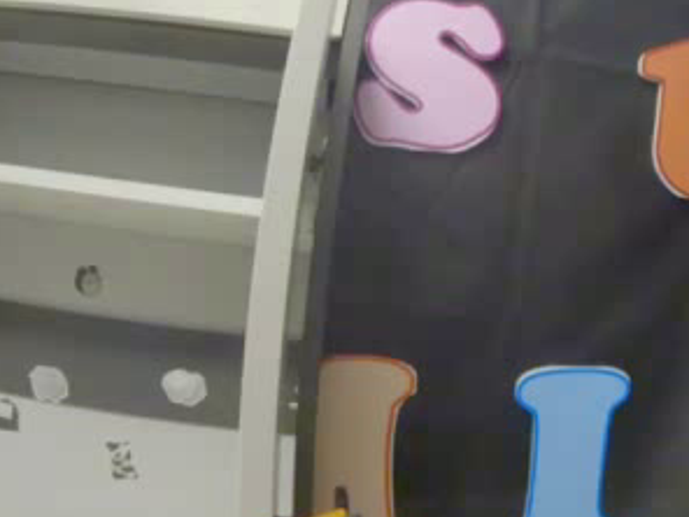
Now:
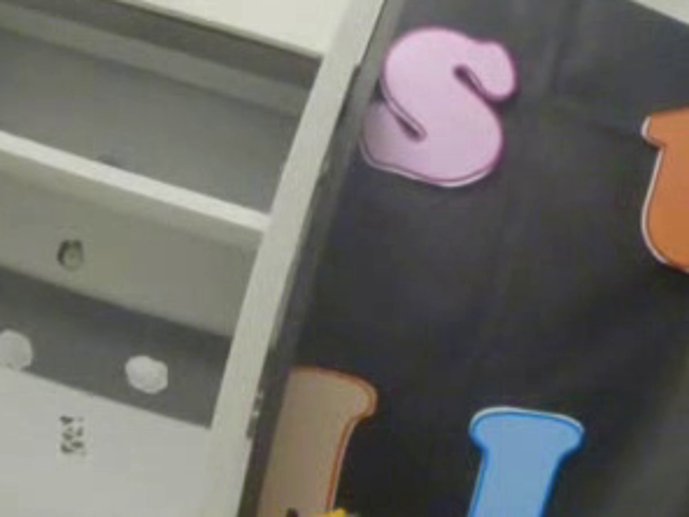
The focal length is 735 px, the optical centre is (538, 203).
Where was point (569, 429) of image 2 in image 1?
[615, 380]
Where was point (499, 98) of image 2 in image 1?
[489, 59]
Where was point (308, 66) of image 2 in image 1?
[279, 45]
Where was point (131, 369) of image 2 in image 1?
[168, 384]
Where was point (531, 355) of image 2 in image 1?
[565, 310]
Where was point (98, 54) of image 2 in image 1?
[78, 75]
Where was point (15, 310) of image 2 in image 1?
[42, 345]
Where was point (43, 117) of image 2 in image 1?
[35, 146]
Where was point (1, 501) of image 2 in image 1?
out of view
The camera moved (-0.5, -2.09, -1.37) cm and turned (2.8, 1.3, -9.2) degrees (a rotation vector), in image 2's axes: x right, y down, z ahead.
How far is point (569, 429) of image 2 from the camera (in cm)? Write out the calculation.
Match in image 1: (615, 380)
Lens distortion: too large to triangulate
Estimated depth ≈ 91.3 cm
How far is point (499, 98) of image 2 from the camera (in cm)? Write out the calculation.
Match in image 1: (489, 59)
Lens distortion: too large to triangulate
Estimated depth ≈ 96.3 cm
